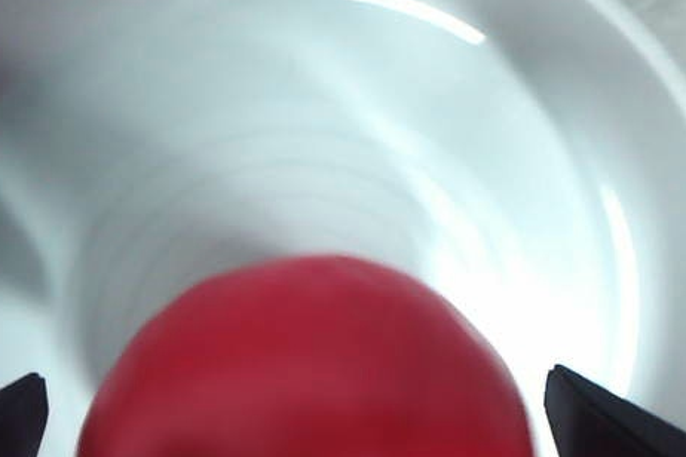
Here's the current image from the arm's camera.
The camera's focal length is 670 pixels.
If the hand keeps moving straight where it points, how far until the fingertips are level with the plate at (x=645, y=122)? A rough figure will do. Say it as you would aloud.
twenty-six millimetres

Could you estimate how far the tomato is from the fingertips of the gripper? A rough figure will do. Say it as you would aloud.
thirty-three millimetres

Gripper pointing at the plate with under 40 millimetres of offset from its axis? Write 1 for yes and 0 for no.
0

